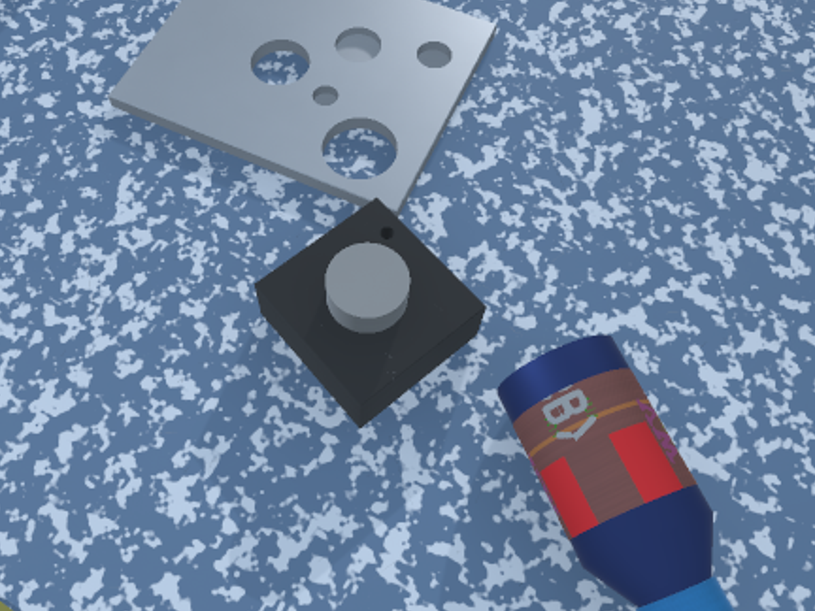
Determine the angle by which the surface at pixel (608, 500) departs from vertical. 57 deg
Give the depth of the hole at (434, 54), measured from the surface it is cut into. 0.006 m
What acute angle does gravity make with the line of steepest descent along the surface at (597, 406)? 85 deg
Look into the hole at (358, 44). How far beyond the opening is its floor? 0.005 m
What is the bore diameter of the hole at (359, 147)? 0.037 m
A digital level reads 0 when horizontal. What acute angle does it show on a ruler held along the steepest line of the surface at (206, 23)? 0 deg
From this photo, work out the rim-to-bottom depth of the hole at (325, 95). 0.006 m
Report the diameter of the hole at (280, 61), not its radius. 0.031 m
